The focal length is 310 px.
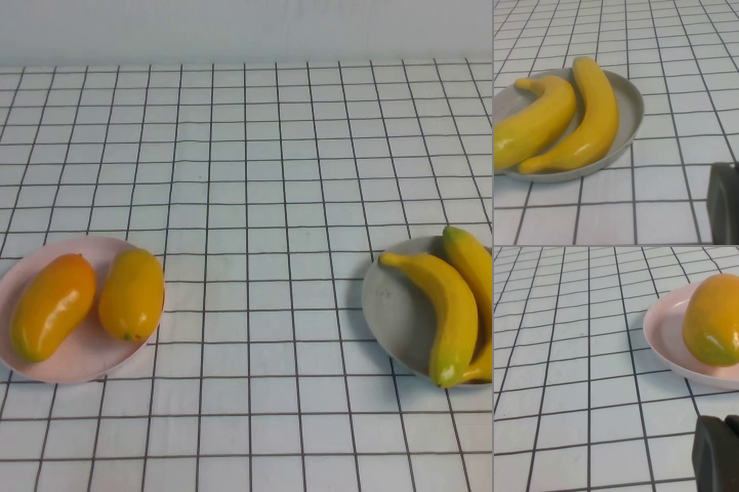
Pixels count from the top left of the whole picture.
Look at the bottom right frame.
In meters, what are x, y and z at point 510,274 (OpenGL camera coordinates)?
(-0.194, 0.175, -0.562)

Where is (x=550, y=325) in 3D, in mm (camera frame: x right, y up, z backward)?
(-89, 59, -409)

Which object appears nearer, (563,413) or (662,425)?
(662,425)

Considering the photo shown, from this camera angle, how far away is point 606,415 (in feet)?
0.91

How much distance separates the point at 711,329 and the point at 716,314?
16mm

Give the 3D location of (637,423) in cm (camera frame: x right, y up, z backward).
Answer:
(1.8, -4.7, -26.6)

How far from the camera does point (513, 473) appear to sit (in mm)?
245

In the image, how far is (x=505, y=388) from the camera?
0.33m

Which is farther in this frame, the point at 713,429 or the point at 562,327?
the point at 562,327

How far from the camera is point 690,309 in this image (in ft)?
0.97

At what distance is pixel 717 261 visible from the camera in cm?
47.3

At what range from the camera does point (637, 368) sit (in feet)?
1.05

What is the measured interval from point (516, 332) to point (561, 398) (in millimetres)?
154

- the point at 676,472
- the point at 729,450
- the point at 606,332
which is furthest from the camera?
the point at 606,332

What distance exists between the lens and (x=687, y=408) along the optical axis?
27.1 cm

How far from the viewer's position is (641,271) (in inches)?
19.22

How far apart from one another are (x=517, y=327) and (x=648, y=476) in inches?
11.07

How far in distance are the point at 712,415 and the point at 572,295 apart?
29.0cm

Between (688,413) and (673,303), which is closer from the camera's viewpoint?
(688,413)

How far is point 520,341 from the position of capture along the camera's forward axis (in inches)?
15.40

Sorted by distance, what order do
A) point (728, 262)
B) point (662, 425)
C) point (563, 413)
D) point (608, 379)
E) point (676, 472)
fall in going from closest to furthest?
point (676, 472), point (662, 425), point (563, 413), point (608, 379), point (728, 262)

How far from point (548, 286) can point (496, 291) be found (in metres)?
0.09

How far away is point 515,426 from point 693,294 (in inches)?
8.46
